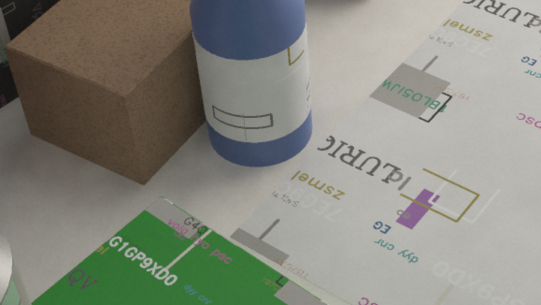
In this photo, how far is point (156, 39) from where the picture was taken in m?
0.466

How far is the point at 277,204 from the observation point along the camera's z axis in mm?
467

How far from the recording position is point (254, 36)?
0.433 metres

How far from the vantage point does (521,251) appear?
1.443 ft

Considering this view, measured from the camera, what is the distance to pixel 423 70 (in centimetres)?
51.9

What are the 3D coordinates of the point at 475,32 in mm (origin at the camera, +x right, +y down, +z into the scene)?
(98, -58, 536)

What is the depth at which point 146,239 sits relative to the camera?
0.360 meters

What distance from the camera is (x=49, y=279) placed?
44.8cm

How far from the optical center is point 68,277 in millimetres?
351

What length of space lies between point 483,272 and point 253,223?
95mm

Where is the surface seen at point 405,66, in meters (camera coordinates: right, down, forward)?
(0.063, -0.040, 0.522)

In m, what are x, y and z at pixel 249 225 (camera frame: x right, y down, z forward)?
(-0.009, 0.030, 0.460)

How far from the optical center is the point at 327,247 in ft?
1.471
